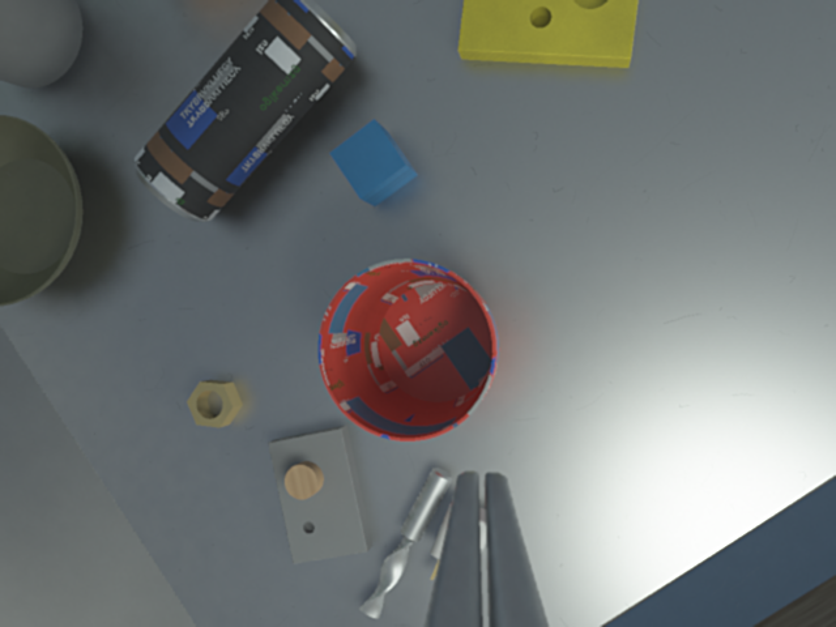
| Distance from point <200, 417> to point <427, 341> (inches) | 5.6 |
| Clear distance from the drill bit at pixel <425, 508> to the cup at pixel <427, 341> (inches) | 1.4 |
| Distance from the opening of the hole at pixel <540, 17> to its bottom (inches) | 0.5 |
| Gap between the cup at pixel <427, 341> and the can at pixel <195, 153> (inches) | 4.0 |
